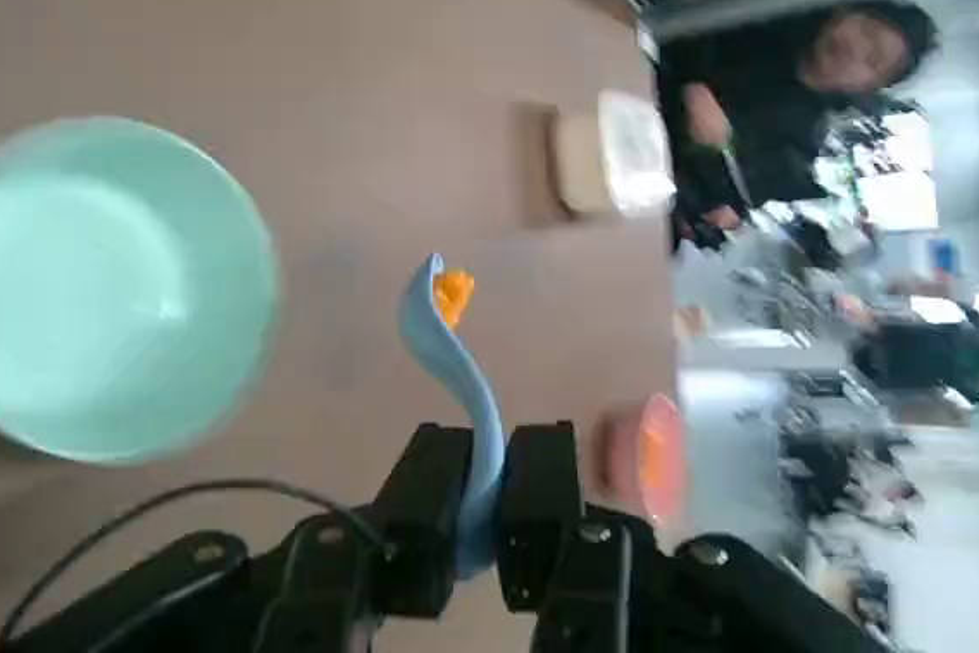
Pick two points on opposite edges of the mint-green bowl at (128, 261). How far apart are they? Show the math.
Real size ≈ 12.2 cm
Opposite edges: (127, 121), (127, 460)
Apparent size = 460 - 121 = 339 px
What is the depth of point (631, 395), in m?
0.826
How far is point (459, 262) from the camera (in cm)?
50.7
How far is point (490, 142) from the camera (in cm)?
56.5
